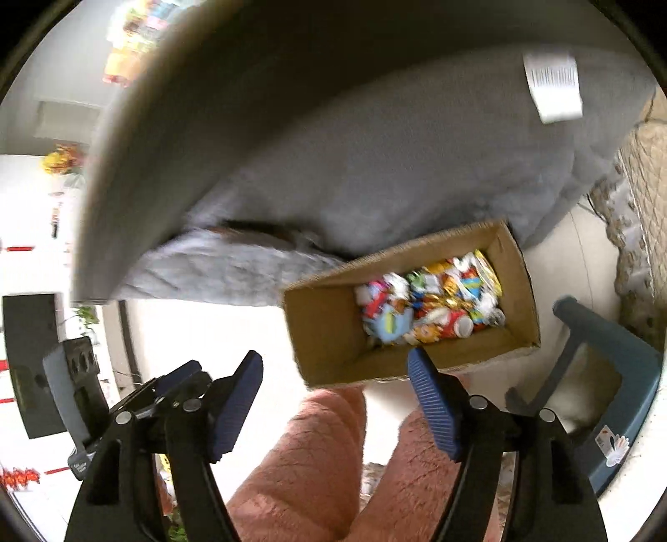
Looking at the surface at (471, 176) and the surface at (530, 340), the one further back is the surface at (530, 340).
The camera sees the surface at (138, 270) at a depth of 210 mm.
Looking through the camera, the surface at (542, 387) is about 415 mm away.
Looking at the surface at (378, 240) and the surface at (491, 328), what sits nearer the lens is the surface at (378, 240).
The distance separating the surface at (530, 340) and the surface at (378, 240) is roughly 275 mm.
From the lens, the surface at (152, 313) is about 1568 mm away.
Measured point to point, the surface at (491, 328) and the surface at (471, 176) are 443 mm apart.
